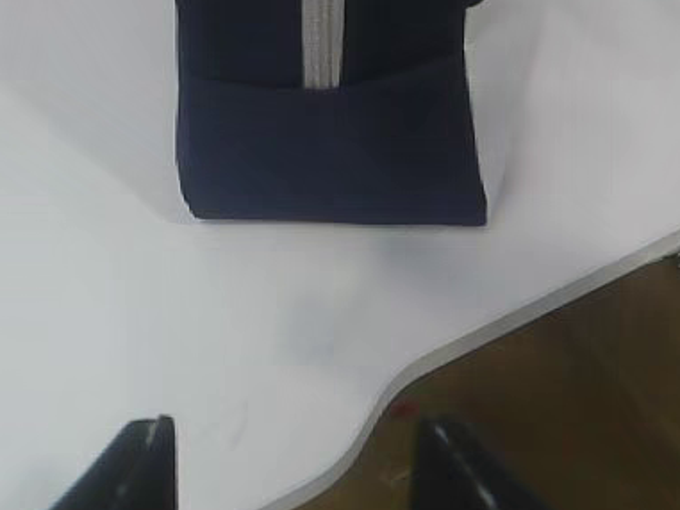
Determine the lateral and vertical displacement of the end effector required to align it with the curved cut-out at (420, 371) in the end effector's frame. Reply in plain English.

Go 49 millimeters right and 84 millimeters down.

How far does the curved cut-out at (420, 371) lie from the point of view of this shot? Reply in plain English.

It's roughly 321 millimeters from the lens.

